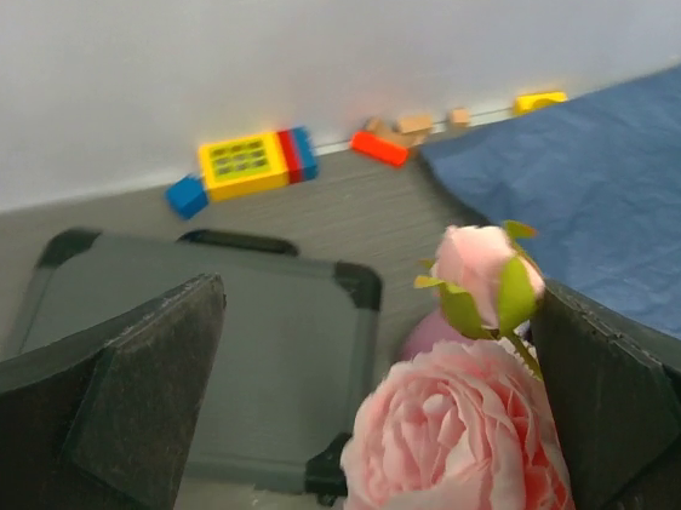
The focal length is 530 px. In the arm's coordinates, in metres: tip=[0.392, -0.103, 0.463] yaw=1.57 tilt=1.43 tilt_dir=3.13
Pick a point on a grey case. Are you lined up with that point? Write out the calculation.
Grey case: pixel (289, 388)
Where the gripper would land if lowered vertically: (342, 457)
Error right in the image ≈ -0.049 m
Error up in the image ≈ 0.056 m
Image right, in the arm's axes = (cos(yaw), sin(yaw)) = (cos(1.57), sin(1.57)) = (0.001, 1.000)
Image up, in the arm's axes = (-sin(yaw), cos(yaw)) = (-1.000, 0.001)
Move = error right × image right + error up × image up = -0.049 × (0.001, 1.000) + 0.056 × (-1.000, 0.001) = (-0.056, -0.049) m
New position = tip + move = (0.392, -0.103) + (-0.056, -0.049) = (0.336, -0.152) m
Distance to move = √((-0.056)² + (-0.049)²) = 0.074 m
Lined up (within 0.02 m)? 0.074 ≥ 0.02, so no
